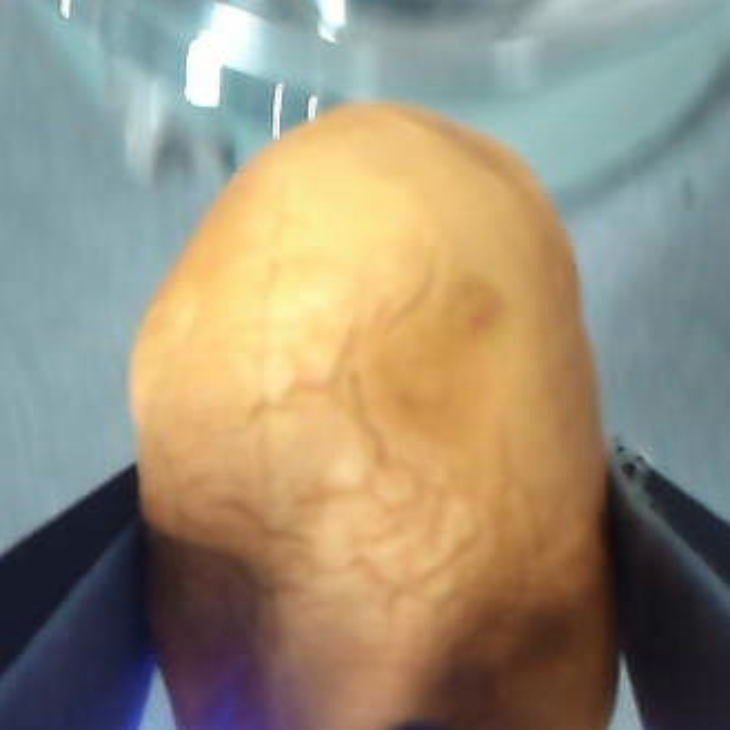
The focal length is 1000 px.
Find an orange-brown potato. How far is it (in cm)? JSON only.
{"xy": [367, 404], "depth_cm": 9.3}
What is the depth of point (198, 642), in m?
0.099
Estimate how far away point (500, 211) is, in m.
0.106
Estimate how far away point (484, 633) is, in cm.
9.4
